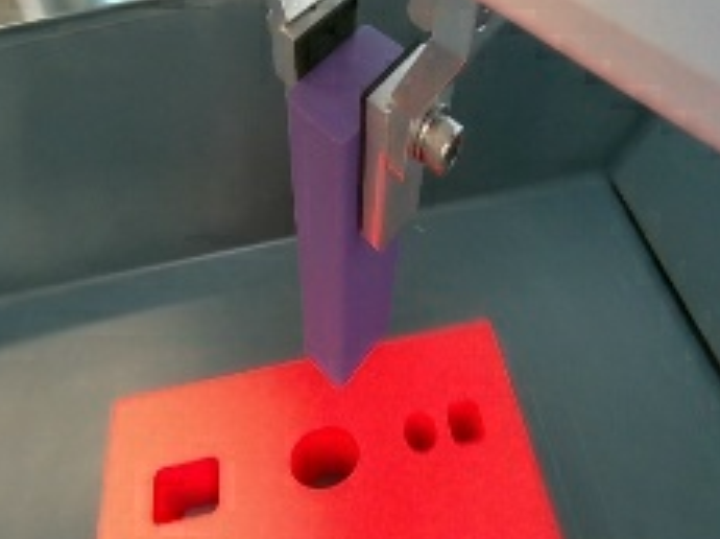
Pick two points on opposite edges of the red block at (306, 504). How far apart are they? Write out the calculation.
Real span ~ 22.9 cm
Opposite edges: (104, 504), (549, 504)
Apparent span = 549 - 104 = 445 px
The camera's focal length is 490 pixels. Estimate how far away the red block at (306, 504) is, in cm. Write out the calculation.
Depth = focal length * real span / apparent span = 490 * 22.9 / 445 = 25.2 cm
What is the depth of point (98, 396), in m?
0.35
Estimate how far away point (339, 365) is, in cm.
18.7
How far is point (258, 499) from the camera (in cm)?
25.3
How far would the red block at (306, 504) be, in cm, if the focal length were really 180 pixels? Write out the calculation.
Depth = focal length * real span / apparent span = 180 * 22.9 / 445 = 9.3 cm
